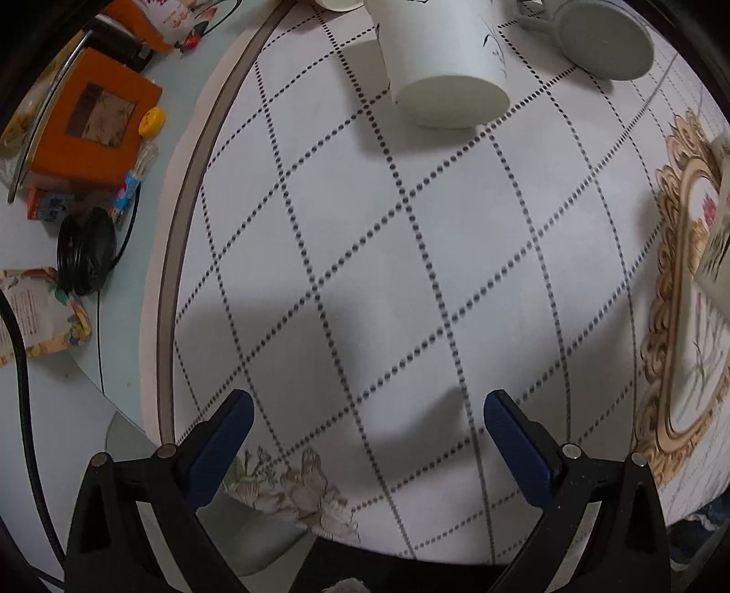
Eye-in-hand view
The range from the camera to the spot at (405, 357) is 13.5 cm.
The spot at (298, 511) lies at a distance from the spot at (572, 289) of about 22.3 cm.
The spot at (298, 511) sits 15.5 cm from the camera.
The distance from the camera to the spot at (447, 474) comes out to 13.5 cm.
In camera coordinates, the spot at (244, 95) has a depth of 13.9 cm.
